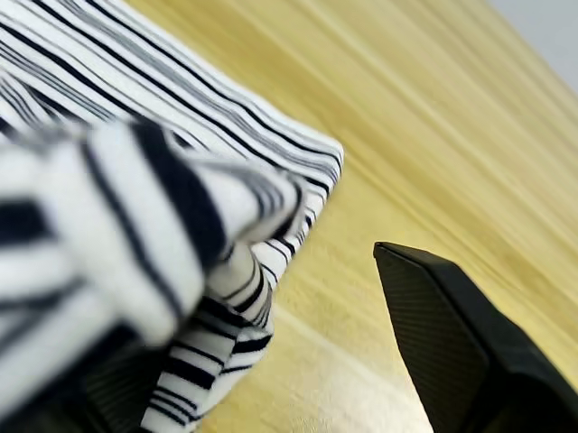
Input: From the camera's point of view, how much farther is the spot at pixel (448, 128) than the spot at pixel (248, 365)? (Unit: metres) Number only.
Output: 0.176
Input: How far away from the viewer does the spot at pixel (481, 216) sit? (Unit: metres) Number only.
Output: 0.234
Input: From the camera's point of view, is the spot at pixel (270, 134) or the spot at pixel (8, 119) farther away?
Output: spot at pixel (270, 134)
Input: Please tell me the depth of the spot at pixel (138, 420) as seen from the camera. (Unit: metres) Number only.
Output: 0.075
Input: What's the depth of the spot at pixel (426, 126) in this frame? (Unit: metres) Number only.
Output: 0.262
